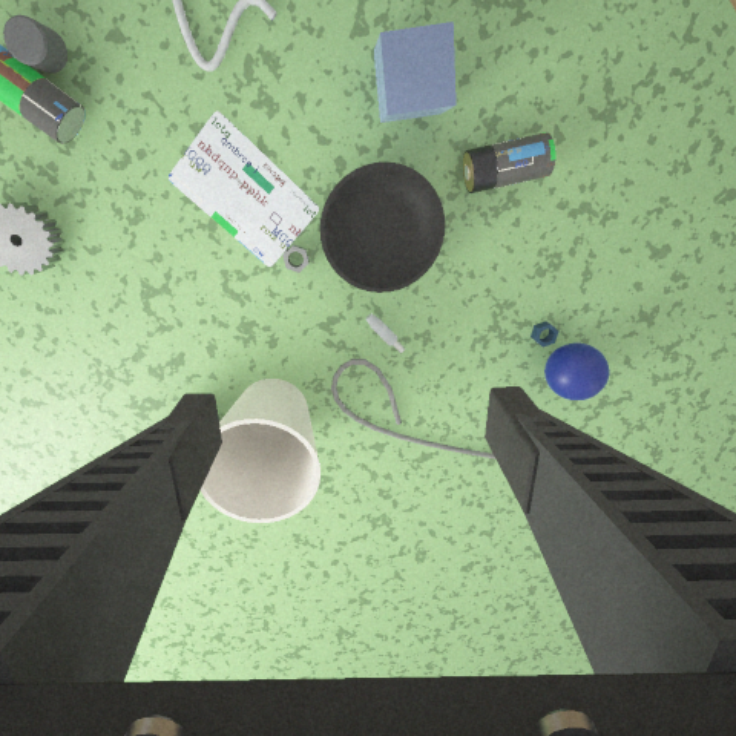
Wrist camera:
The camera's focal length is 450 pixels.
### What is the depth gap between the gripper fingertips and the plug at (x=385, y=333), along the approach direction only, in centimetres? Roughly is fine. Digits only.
22

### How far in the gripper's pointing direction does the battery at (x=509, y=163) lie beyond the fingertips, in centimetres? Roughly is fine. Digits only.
21

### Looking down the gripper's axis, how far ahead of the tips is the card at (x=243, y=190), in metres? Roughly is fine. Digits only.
0.23

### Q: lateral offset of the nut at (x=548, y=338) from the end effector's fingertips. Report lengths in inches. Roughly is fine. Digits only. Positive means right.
6

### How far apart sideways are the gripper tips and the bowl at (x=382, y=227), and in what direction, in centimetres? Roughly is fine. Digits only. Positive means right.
2

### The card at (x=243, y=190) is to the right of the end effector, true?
Nope.

